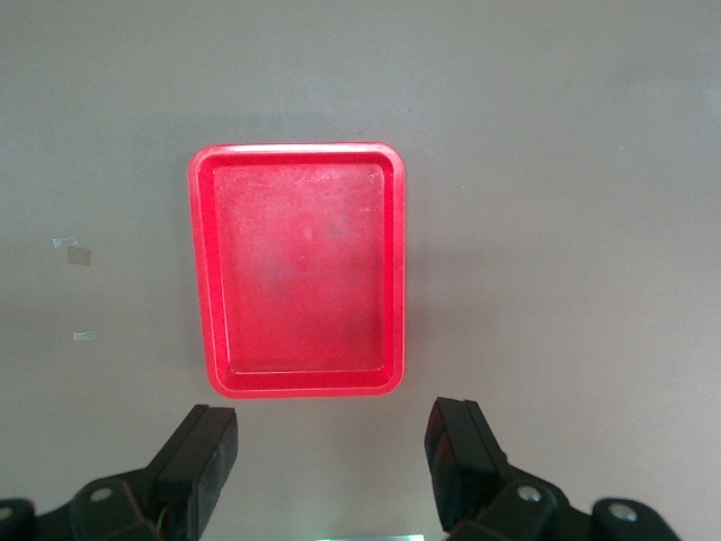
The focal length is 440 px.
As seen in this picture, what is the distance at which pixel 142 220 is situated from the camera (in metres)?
0.57

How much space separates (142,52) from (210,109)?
102mm

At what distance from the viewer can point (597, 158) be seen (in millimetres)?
563

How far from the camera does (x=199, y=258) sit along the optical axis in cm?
55.4

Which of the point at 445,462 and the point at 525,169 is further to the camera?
the point at 525,169

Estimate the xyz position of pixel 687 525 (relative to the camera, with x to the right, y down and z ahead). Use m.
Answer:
(0.514, 0.402, 0.687)

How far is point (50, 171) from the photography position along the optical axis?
552mm

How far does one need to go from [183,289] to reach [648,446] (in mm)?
722

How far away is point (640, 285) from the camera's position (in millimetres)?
601

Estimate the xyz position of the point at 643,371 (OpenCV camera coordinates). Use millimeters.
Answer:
(408, 144, 628)

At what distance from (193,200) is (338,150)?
0.621ft

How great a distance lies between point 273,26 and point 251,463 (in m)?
0.60

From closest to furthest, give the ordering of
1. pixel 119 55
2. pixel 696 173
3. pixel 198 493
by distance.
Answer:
pixel 198 493
pixel 119 55
pixel 696 173

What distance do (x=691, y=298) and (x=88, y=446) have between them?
89.2 centimetres

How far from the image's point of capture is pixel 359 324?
1.977 ft

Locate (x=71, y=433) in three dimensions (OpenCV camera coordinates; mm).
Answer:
(-425, 235, 629)

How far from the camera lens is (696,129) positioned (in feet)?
1.83

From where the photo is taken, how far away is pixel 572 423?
2.112ft

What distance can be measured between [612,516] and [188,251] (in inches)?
21.65

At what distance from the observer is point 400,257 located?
557 mm

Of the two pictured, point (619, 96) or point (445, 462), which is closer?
point (445, 462)

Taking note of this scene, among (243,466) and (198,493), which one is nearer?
(198,493)

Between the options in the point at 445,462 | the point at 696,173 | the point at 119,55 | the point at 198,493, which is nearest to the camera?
the point at 198,493
